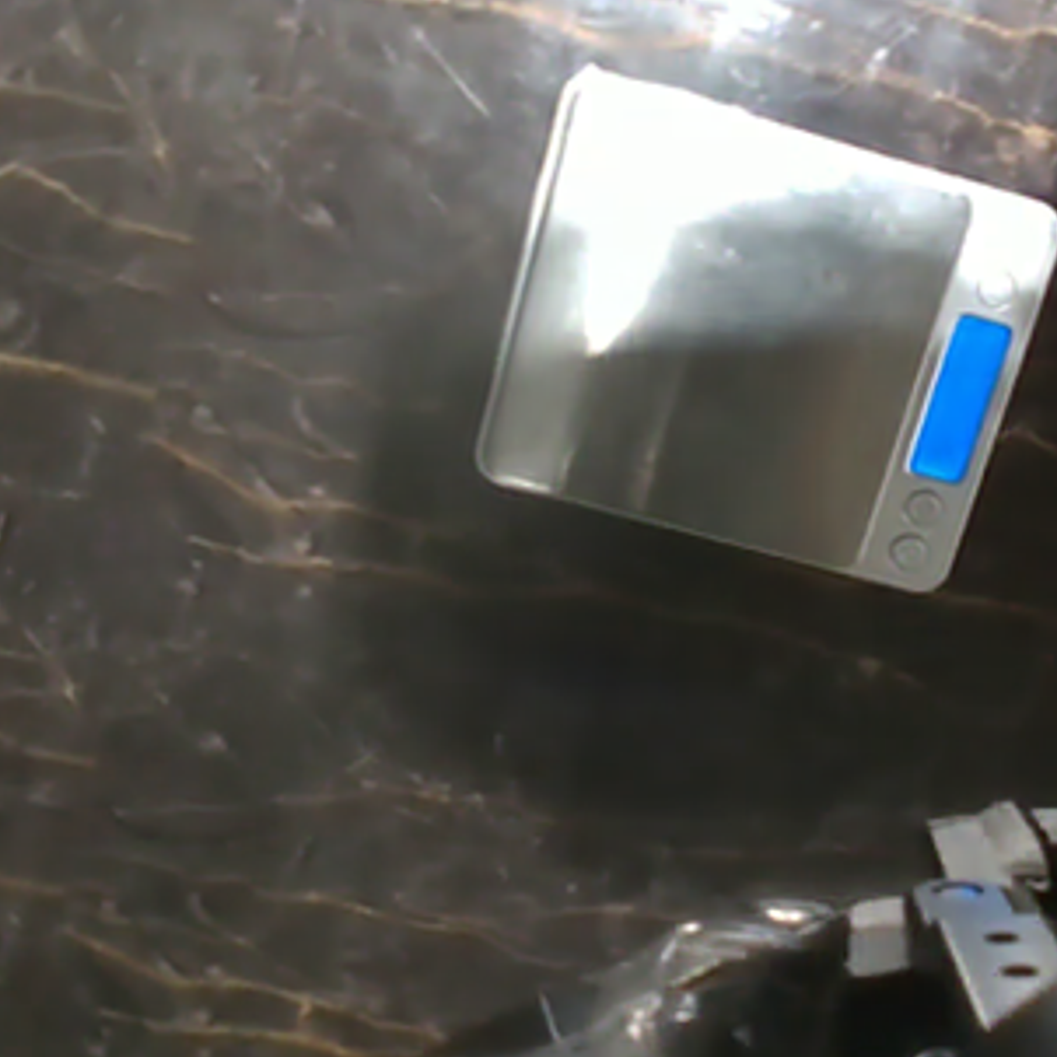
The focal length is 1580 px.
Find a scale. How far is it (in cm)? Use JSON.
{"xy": [768, 327], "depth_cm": 39.9}
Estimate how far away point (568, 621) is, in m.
0.424
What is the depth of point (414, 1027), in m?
0.460
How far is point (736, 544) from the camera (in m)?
0.415
